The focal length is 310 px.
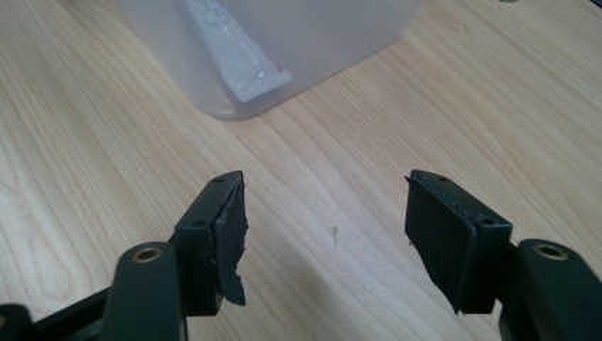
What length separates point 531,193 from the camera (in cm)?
18.7

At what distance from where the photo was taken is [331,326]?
134 millimetres

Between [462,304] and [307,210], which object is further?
[307,210]

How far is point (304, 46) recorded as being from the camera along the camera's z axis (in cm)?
20.3

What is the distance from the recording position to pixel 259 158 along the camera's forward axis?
16.3cm

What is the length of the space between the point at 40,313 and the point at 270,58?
16.4 centimetres

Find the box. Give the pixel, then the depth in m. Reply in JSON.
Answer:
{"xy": [298, 27], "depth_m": 0.209}

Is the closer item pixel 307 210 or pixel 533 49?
pixel 307 210

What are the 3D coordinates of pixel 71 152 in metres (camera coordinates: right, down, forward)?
(-0.108, -0.009, 0.145)

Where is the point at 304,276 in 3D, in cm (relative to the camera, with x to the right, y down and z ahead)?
(0.2, 4.8, 14.1)

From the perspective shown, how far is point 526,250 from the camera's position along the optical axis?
0.213 ft

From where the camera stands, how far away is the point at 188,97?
0.561 ft

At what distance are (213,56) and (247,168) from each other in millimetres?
67

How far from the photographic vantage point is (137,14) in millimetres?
190

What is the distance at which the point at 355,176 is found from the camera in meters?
0.169

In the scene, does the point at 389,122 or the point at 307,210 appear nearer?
the point at 307,210

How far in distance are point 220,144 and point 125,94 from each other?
5.9cm

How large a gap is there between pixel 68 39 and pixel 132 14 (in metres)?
0.039
